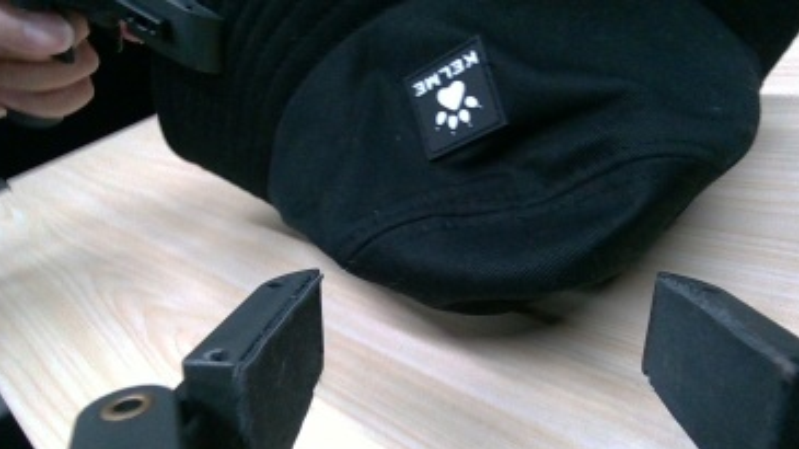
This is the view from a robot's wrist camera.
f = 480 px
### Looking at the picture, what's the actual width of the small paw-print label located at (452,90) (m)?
About 0.027 metres.

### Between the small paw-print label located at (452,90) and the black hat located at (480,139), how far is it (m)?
Around 0.019 metres.

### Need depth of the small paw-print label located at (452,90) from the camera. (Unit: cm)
The small paw-print label located at (452,90) sits about 15.3 centimetres away.

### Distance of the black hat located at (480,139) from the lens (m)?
Depth: 0.150 metres.

